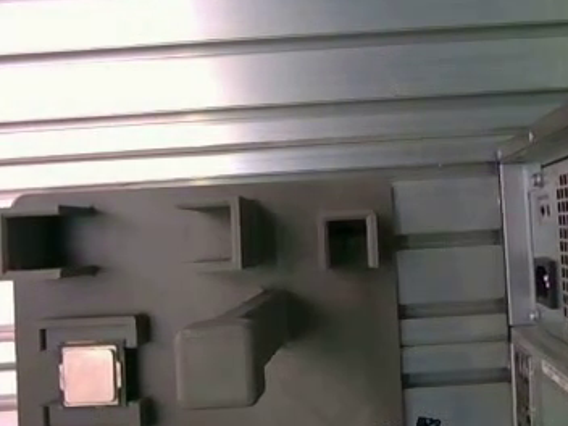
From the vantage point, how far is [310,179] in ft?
1.215

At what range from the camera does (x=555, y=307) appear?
0.298 m

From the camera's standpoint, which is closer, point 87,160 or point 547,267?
point 547,267

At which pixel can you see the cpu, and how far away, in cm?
(89, 376), 36.8 cm

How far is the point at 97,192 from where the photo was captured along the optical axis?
386 mm

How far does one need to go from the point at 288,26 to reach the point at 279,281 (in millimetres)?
149

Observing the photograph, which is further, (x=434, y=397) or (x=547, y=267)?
(x=434, y=397)

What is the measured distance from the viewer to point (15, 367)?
0.395m

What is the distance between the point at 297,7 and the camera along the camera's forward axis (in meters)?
0.377

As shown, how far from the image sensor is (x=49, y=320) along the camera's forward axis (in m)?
0.381

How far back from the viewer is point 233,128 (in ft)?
1.250

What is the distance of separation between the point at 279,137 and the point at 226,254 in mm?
74

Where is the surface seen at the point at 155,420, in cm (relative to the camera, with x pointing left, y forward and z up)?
(7.2, 37.6, -11.8)

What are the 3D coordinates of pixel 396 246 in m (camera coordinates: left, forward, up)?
(-0.065, 0.365, -0.019)

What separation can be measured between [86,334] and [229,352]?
0.173 metres

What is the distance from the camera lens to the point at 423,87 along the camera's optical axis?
1.198 ft

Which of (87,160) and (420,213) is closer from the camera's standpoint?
(420,213)

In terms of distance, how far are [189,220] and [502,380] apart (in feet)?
0.664
